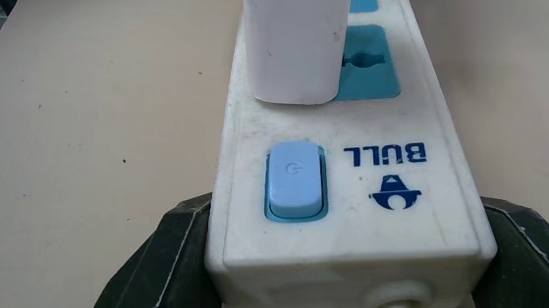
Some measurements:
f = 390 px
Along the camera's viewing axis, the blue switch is 8 centimetres out.
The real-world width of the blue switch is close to 1 centimetre.
